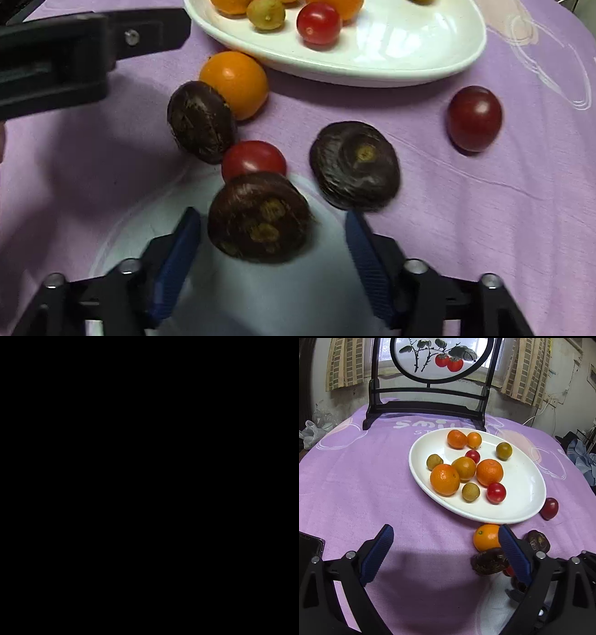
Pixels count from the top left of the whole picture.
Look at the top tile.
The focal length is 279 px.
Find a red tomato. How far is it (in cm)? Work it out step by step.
Pixel: (254, 159)
Edges: (221, 162), (283, 156)
Apparent span = sqrt((283 - 221)^2 + (162 - 156)^2) = 62 px
Real span ≈ 2.9 cm
Depth = focal length * real span / apparent span = 279 * 2.9 / 62 = 13.1 cm
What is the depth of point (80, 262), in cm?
11.6
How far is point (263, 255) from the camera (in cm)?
11.0
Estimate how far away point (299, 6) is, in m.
0.213
